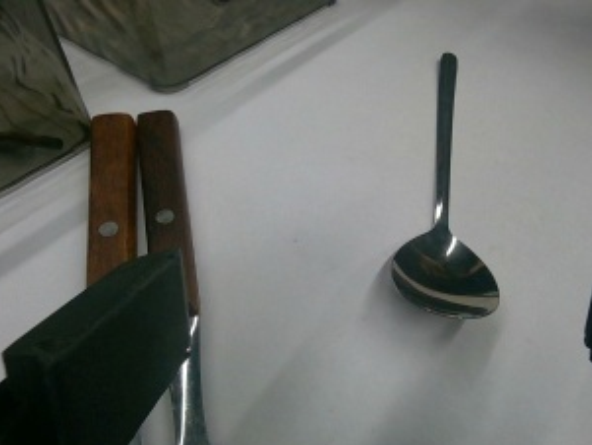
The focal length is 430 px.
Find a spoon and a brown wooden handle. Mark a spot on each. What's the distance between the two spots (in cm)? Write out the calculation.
Spoon: at (445, 280), depth ≈ 14.3 cm
Brown wooden handle: at (166, 223), depth ≈ 14.7 cm
Difference across the image ≈ 9.7 cm
Depth difference = 14.7 - 14.3 = 0.4 cm
Straight-line distance = √(difference across the image² + depth difference²) = √(9.7² + 0.4²) = 9.7 cm
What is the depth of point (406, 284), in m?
0.140
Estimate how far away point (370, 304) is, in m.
0.149
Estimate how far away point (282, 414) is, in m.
0.123
